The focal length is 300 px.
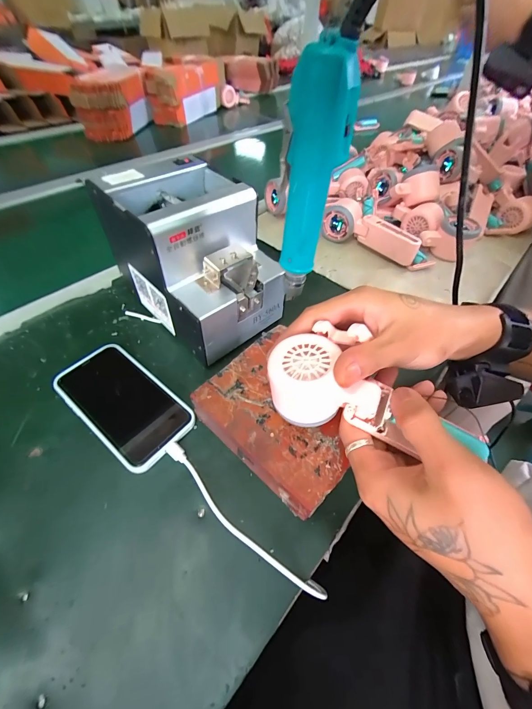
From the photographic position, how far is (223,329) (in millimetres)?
311

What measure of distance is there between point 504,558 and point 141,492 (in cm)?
25.1

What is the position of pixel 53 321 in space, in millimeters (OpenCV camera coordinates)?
(-256, -39, 359)

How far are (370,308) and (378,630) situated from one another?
0.317 meters

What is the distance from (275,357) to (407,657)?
318 mm

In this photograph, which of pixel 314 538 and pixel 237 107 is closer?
pixel 314 538

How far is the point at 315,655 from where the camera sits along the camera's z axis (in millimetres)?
295

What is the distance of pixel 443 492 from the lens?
159 mm

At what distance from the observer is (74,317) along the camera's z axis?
1.192 feet

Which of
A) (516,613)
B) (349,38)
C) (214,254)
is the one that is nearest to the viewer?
(516,613)

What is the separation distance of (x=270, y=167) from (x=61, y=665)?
1.256 metres

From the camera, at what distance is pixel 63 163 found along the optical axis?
0.884 meters

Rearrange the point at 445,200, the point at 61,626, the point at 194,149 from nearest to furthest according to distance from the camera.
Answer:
the point at 61,626
the point at 445,200
the point at 194,149

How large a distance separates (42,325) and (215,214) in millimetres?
249

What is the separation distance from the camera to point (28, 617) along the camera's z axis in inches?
8.06

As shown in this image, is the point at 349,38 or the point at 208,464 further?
the point at 208,464

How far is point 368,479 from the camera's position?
0.619 feet

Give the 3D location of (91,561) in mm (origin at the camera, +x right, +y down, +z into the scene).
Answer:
(-133, 157, 227)

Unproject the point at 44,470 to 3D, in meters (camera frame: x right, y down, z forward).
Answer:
(-0.197, 0.103, 0.266)

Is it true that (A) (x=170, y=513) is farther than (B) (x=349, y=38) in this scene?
Yes

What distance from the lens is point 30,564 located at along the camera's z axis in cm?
22.4

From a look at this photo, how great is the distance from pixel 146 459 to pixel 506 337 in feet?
1.066

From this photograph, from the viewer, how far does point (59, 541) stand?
23.5 cm
